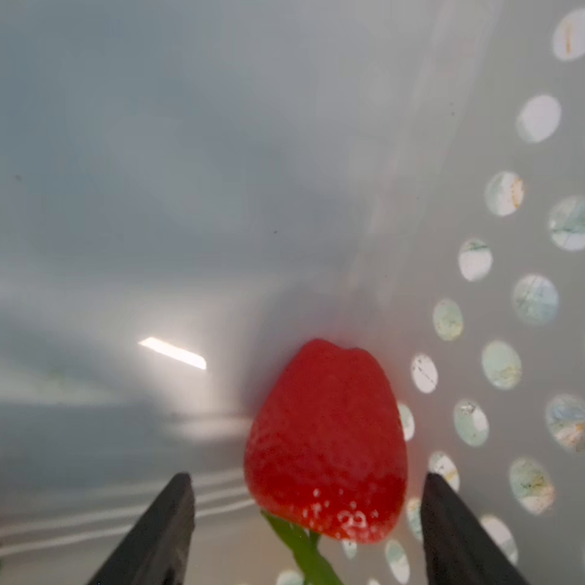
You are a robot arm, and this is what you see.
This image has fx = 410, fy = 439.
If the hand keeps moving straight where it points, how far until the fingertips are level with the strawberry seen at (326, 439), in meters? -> about 0.006 m
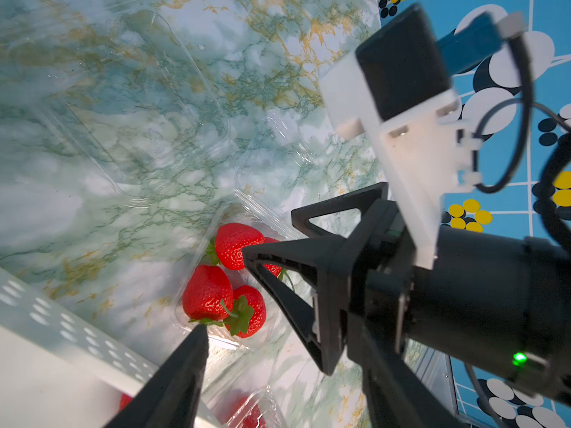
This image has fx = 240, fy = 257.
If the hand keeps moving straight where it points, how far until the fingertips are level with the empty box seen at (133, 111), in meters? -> about 0.132 m
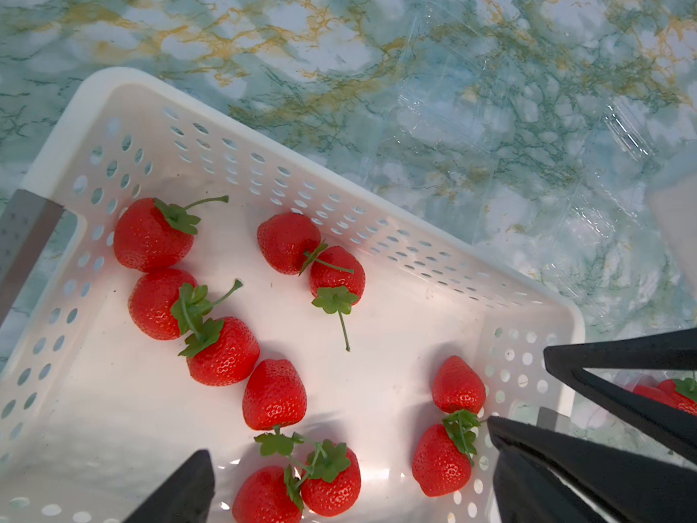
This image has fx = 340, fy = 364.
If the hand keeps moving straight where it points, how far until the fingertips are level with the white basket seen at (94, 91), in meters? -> about 0.106 m
